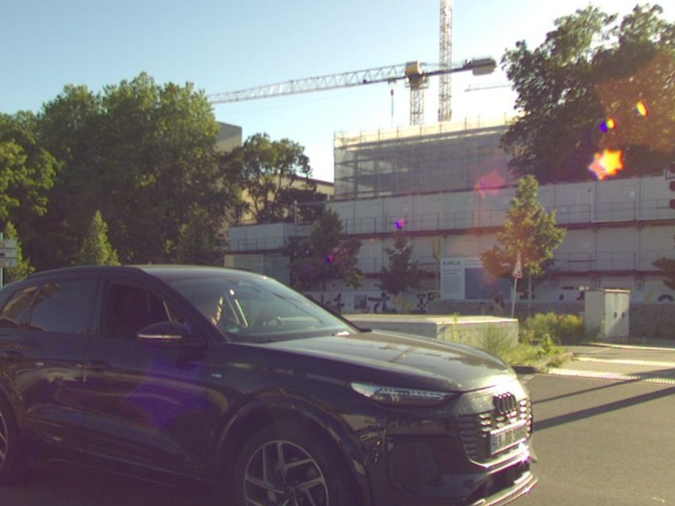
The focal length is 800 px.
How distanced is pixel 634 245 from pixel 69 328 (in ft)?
156

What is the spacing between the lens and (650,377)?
12.8m

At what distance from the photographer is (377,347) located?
16.6 feet

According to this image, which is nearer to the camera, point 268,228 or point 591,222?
point 591,222

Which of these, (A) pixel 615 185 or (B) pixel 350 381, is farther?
(A) pixel 615 185

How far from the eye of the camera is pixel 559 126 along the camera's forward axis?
197 ft

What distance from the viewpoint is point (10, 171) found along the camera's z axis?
3013 inches

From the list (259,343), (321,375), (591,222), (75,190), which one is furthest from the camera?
(75,190)

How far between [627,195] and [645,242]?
9.56 ft

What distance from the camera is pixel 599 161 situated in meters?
57.2

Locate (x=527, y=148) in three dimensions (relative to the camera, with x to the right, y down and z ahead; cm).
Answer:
(1515, -823, 6795)

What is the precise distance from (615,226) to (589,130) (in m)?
16.5

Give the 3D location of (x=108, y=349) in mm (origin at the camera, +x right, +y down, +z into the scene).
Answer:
(-1455, 594, 4931)

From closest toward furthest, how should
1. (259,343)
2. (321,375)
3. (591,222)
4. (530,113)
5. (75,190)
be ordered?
(321,375) → (259,343) → (591,222) → (530,113) → (75,190)

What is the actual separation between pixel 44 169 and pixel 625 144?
48.4m

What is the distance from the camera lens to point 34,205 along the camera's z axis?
7448 cm

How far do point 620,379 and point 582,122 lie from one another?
4935cm

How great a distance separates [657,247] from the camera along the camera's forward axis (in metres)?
48.7

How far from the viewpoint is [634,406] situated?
9.79m

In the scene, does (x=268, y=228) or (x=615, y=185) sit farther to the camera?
(x=268, y=228)

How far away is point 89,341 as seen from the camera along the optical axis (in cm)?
485

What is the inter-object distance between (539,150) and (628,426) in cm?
6146

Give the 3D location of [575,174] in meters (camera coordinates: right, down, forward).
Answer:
(16.18, -5.21, 58.05)
